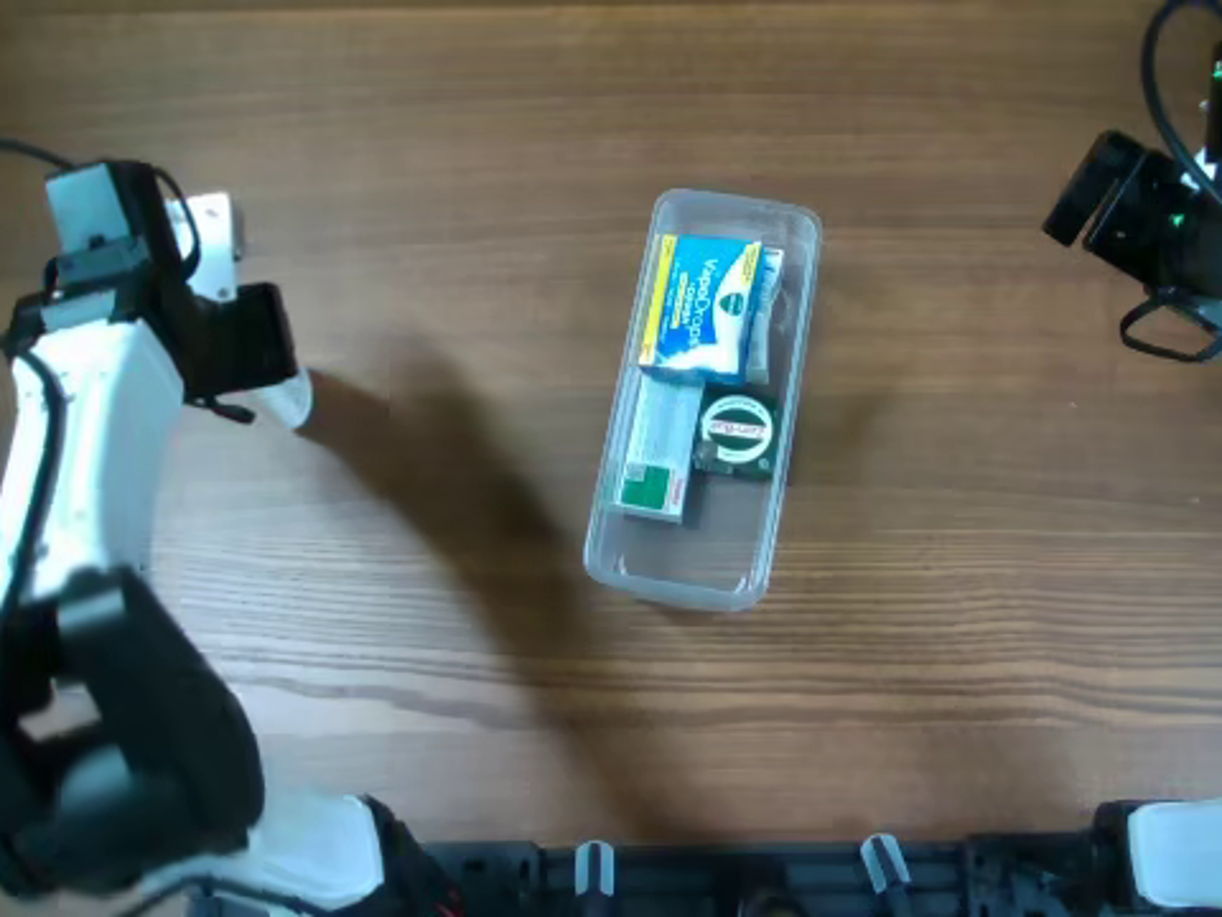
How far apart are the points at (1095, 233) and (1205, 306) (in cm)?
7.8
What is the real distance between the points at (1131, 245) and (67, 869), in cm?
60.2
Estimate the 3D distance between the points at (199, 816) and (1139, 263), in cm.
55.2
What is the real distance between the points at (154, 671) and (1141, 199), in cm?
55.0
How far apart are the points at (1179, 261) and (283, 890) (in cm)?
56.8
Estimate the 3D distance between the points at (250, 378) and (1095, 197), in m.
0.543
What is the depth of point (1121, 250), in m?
0.661
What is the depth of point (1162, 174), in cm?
65.2
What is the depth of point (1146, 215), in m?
0.657
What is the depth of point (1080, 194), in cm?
67.4
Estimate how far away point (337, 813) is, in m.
0.654
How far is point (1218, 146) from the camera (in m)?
0.565
